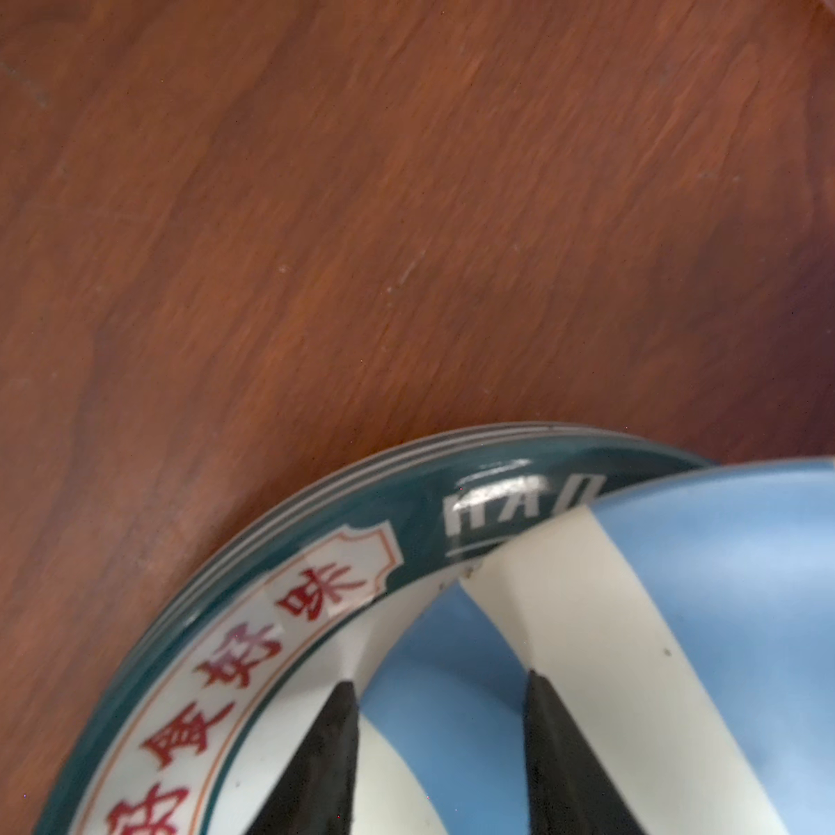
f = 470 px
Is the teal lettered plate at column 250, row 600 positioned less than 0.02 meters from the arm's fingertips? No
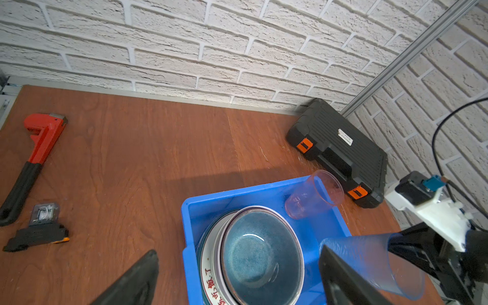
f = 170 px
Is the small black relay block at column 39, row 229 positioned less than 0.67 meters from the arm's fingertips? Yes
